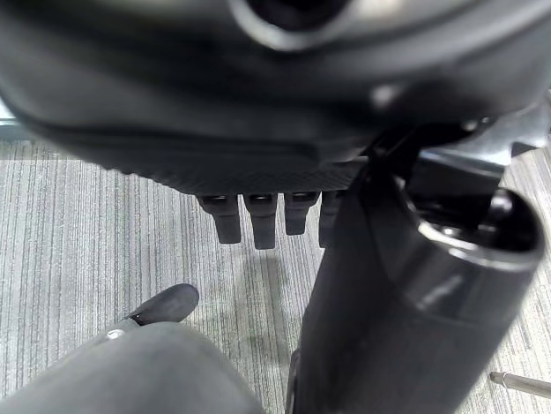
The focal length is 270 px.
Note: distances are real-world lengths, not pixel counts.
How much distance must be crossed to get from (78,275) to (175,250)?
0.584ft

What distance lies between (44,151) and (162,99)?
662mm

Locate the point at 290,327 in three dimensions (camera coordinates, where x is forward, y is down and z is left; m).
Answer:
(0.600, 0.275, -0.034)

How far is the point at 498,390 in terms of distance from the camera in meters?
0.58

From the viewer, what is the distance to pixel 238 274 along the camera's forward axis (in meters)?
0.59

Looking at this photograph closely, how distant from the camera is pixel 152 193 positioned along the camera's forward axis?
580 millimetres

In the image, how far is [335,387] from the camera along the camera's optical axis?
6.9 centimetres

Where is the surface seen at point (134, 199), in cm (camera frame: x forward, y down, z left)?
(57.0, -1.6, 29.3)

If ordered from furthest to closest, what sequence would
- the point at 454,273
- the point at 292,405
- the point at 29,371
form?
1. the point at 29,371
2. the point at 292,405
3. the point at 454,273

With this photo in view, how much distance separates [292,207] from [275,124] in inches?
3.11

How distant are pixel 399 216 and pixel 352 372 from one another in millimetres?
41

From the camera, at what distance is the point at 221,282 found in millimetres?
579

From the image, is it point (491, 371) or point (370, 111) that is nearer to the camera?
point (370, 111)

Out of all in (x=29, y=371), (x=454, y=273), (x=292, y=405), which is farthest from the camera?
(x=29, y=371)

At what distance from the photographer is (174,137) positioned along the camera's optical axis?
0.205 ft

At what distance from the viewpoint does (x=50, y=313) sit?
0.50 m

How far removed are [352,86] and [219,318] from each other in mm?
591

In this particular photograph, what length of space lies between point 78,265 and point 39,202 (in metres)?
0.14

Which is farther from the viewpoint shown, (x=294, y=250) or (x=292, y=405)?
(x=294, y=250)

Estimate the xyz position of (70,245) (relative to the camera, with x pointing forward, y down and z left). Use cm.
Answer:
(53.1, 7.6, 39.5)

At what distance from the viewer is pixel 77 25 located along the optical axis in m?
0.05

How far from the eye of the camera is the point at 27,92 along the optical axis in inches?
2.15
